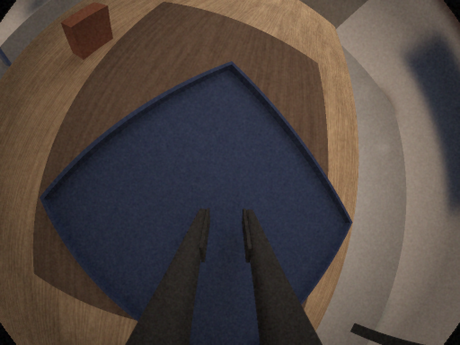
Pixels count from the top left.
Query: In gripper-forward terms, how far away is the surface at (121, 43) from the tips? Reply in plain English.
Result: Along the tool axis, the surface at (121, 43) sits beyond the tool tip by 2.9 in.
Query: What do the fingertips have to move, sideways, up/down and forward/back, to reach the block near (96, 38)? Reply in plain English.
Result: Measured from the fingertips in the gripper frame, the block near (96, 38) lies 5.8 in left, 6.9 in up and 2.1 in forward.
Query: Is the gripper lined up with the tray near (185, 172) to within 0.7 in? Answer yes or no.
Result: No.
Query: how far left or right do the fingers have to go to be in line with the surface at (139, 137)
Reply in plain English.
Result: The left/right gap between the gripper fingers and the surface at (139, 137) measures 2.7 in left.
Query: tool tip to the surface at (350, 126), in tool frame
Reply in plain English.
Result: Seen from the gripper's frame, the fingertips reach the surface at (350, 126) by moving 8.3 in right, 2.4 in up and 5.6 in forward.
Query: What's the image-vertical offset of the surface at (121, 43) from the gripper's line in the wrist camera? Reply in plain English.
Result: From the hand camera's perspective, the surface at (121, 43) is offset from the gripper centerline by 6.6 in up.
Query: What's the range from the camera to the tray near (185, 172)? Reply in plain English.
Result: The image puts the tray near (185, 172) at a depth of 5.1 in.
